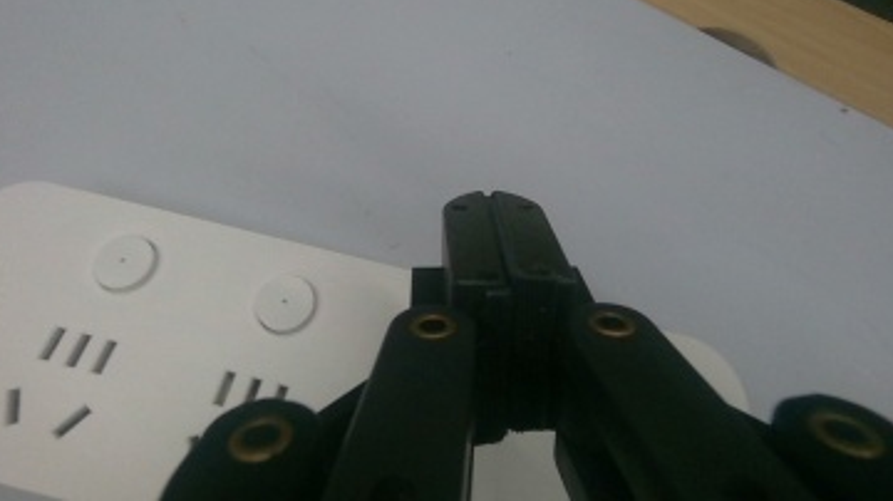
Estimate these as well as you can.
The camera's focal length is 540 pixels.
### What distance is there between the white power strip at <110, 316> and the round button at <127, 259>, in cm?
Best guess: 1.4 cm.

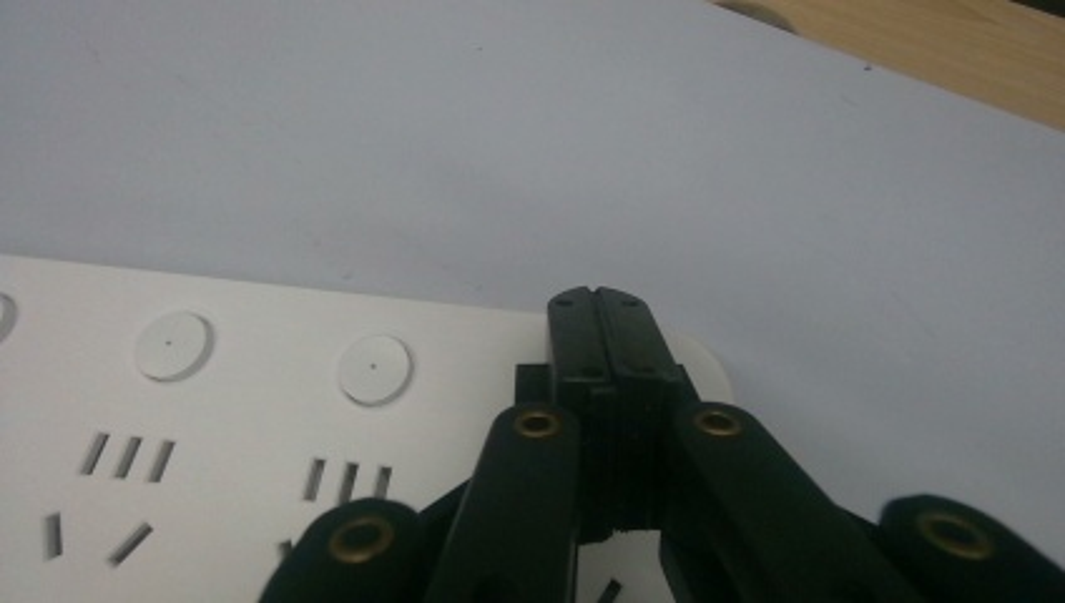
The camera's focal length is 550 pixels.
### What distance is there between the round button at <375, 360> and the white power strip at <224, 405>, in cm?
Best guess: 3.0 cm.

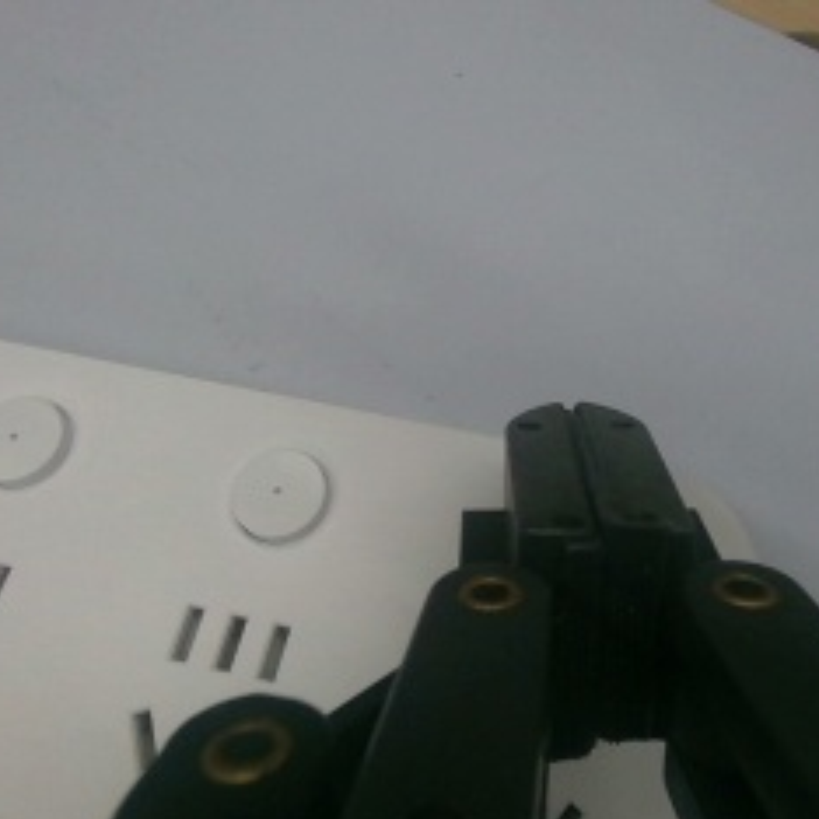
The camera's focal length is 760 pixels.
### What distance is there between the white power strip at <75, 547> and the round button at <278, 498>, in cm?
Best guess: 2.9 cm.

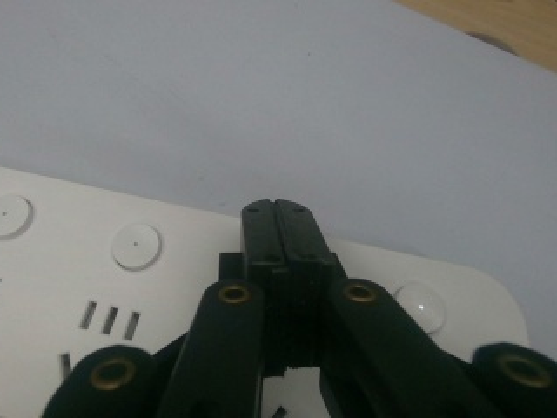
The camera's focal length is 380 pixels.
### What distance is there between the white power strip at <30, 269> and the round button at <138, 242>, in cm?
Best guess: 3.1 cm.

